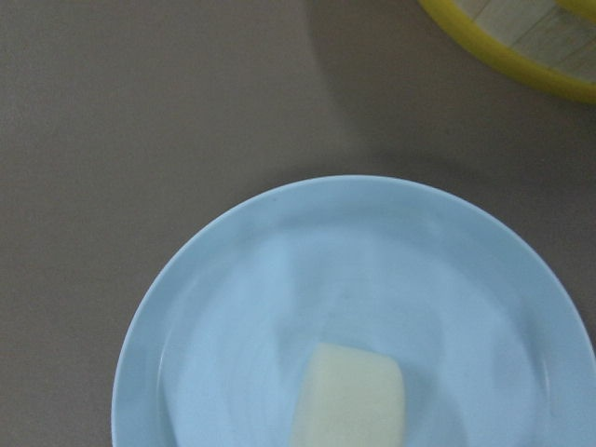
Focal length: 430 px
(1) How far is pixel <168, 277> from me, looking through this camera in centimetres? Tell me briefly.
Solution: The image puts pixel <168, 277> at a depth of 16.6 cm.
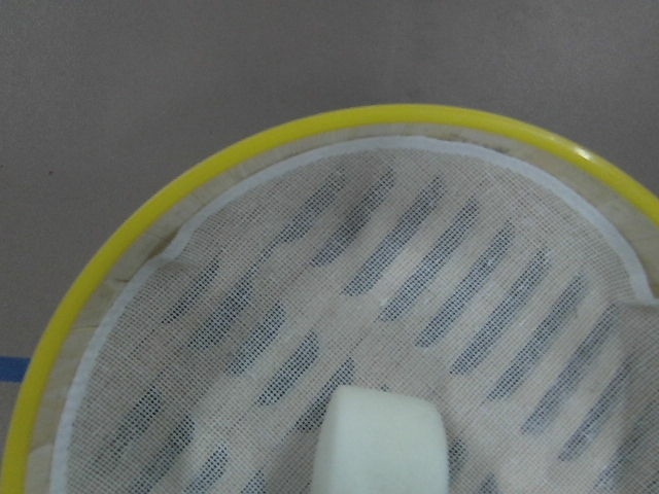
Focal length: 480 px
(2) How far is pixel <441, 327> from me, looking through this camera in centimetres? Tell me briefly.
Solution: The image puts pixel <441, 327> at a depth of 16.9 cm.
